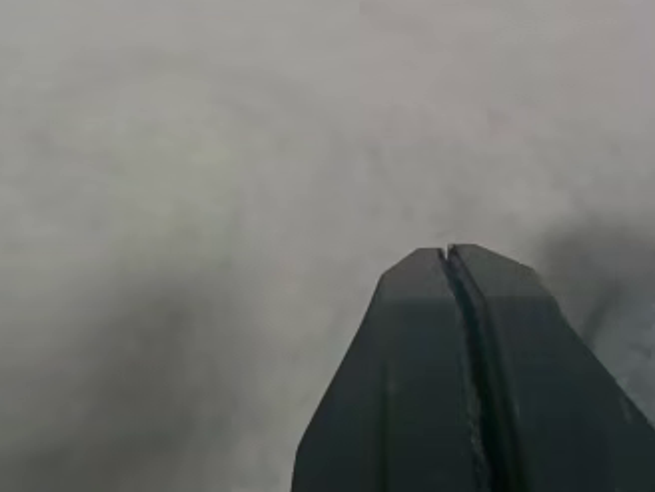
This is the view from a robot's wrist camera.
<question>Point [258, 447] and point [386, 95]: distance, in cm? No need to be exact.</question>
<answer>10</answer>
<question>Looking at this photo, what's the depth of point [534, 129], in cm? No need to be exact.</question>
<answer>23</answer>
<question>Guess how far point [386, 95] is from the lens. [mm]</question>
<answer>199</answer>
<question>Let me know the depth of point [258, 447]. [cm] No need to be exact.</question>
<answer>14</answer>
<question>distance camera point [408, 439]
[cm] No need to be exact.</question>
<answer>6</answer>
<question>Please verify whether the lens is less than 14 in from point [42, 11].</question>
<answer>yes</answer>
